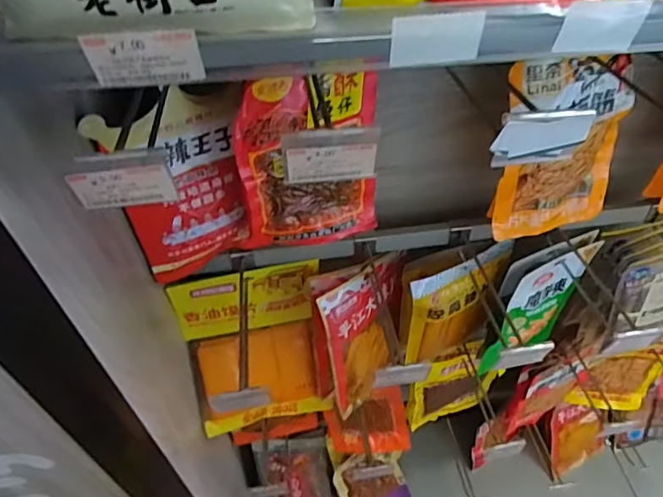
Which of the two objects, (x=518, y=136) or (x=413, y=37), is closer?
(x=413, y=37)

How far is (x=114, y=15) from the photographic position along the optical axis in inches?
10.60

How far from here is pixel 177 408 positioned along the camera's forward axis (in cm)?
71.4

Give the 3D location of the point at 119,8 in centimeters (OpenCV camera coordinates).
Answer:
(-10.5, -12.0, 26.5)

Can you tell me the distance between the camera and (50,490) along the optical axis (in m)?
0.499

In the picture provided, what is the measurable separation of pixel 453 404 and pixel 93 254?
2.718 feet

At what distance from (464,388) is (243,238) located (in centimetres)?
60.5

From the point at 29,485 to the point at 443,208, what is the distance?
1.824ft

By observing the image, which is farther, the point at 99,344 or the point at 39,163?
the point at 99,344

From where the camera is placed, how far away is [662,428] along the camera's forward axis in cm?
127.0

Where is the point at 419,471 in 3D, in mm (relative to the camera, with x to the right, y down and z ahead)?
(214, 540, 1232)

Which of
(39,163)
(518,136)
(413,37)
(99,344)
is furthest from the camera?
(99,344)

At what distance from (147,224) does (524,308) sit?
0.535 meters

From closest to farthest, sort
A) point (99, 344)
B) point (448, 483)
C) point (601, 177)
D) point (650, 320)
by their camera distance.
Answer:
point (99, 344) → point (601, 177) → point (650, 320) → point (448, 483)

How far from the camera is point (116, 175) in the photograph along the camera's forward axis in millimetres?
308

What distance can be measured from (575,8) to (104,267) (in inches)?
16.71

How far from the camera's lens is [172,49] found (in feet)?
0.886

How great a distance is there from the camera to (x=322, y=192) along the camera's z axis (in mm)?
599

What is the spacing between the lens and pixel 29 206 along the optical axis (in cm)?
35.8

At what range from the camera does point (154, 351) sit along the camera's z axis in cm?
64.1

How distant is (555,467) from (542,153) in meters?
1.148

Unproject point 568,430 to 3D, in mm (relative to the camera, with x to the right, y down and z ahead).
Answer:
(581, 448, 1220)

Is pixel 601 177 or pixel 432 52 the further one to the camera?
pixel 601 177
